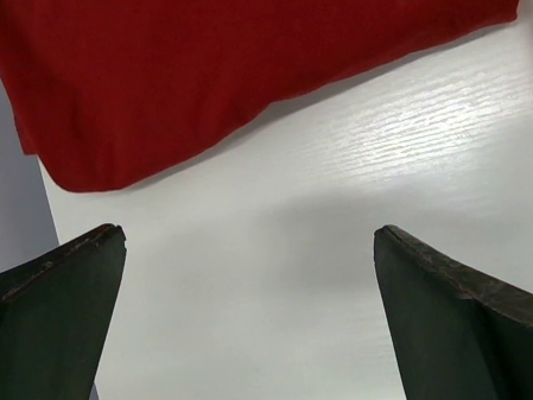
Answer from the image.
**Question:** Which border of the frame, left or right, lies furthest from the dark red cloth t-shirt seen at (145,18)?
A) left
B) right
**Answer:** B

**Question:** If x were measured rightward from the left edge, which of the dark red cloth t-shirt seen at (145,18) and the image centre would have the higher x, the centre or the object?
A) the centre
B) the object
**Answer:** A

